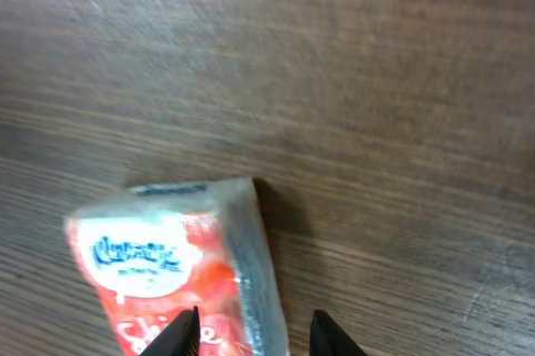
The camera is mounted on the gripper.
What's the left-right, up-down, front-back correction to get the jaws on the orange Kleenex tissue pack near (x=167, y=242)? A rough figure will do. Left: 2 centimetres, then up: 2 centimetres, then forward: 1 centimetre
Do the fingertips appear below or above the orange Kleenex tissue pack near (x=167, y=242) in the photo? Below
